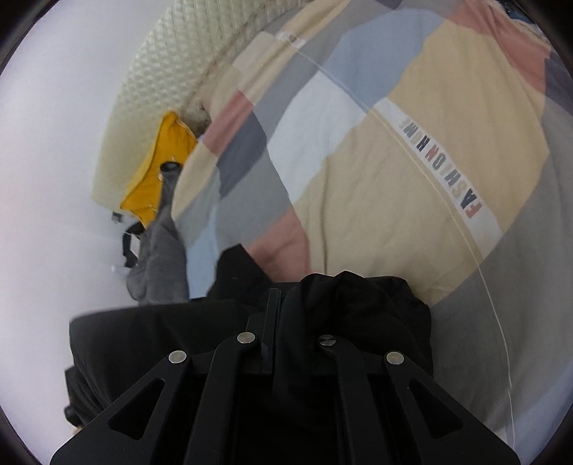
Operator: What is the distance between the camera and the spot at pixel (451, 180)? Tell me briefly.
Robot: Depth: 6.4 inches.
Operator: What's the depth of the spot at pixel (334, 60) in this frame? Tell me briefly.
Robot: Depth: 11.6 inches.
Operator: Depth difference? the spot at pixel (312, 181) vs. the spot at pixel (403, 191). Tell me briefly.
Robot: Looks like 4.1 inches.
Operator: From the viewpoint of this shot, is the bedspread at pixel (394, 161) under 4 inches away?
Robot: nope
